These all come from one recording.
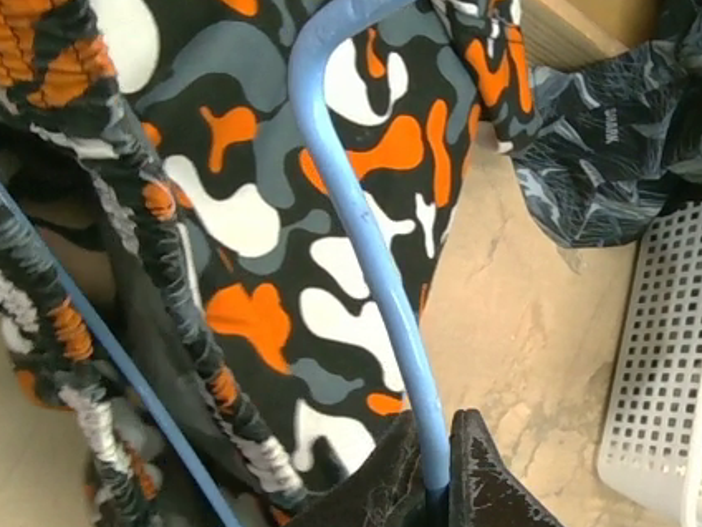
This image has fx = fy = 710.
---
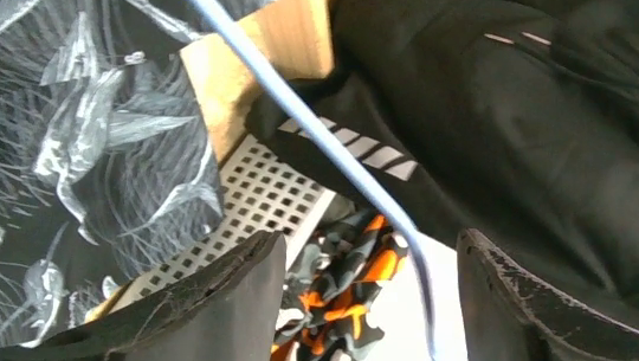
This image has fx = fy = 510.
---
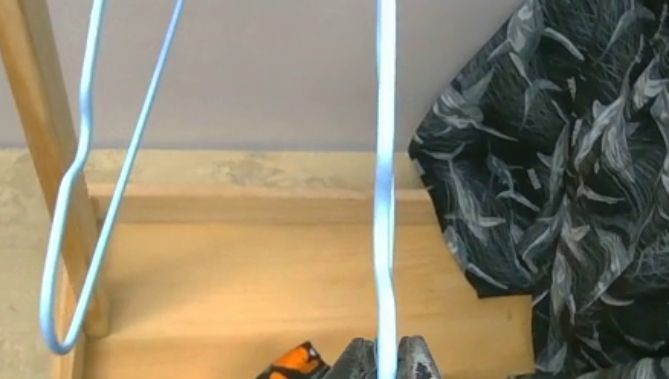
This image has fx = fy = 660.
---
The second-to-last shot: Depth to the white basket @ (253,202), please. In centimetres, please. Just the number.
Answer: 40.9
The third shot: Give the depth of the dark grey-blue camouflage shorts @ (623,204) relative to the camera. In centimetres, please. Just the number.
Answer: 46.1
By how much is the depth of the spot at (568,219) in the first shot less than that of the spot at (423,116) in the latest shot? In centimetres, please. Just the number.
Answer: 28.9
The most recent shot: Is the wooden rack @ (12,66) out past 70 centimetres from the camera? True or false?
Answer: False
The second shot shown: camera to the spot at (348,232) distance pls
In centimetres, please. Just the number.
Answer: 43.1
